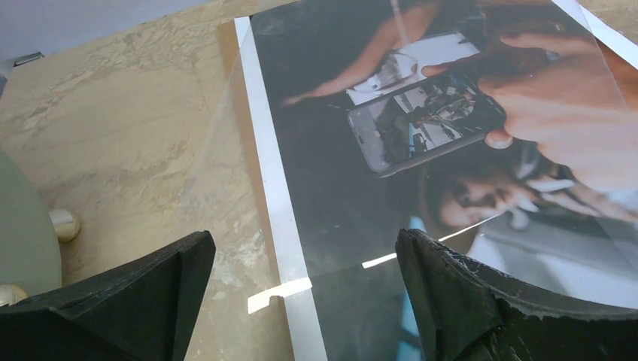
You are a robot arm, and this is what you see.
the phone len: 4 in.
the phone z-depth: 9 in.
